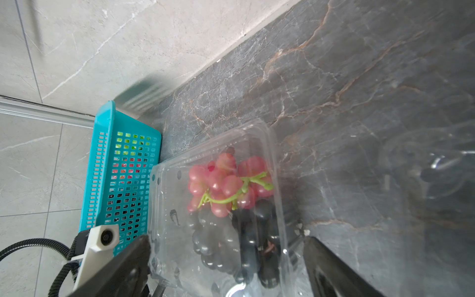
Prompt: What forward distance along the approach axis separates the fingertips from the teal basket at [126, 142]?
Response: 8.5 in

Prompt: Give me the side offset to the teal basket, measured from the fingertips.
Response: 7.6 in left

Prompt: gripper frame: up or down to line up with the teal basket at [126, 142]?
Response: down

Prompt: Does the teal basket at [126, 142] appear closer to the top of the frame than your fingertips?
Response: yes

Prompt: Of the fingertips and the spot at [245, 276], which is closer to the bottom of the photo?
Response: the spot at [245, 276]

